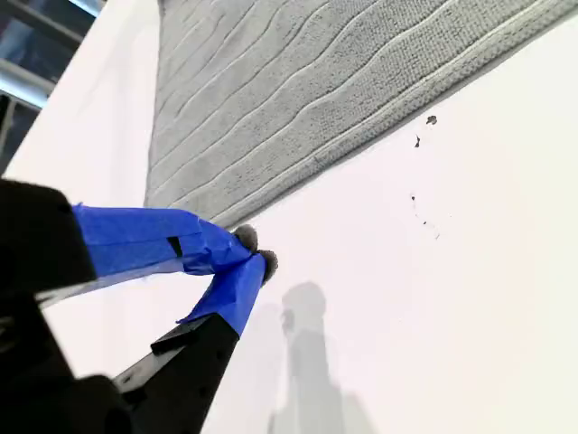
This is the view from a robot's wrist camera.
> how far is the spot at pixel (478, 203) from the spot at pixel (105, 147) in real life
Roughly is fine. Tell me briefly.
About 404 mm, straight-line.
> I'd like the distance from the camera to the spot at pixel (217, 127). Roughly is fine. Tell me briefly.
Roughly 263 mm from the viewpoint.
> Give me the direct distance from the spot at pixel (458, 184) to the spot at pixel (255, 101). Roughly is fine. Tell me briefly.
Straight line: 141 mm.
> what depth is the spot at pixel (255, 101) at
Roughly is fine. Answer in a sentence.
Its depth is about 239 mm.
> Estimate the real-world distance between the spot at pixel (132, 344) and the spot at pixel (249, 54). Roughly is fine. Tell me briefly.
Roughly 196 mm in a straight line.
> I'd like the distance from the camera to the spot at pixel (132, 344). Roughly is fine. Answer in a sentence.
Its depth is about 252 mm.
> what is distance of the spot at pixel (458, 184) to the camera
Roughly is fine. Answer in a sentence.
It's about 134 mm away.
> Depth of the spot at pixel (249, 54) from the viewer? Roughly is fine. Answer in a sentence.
I'd say 263 mm.
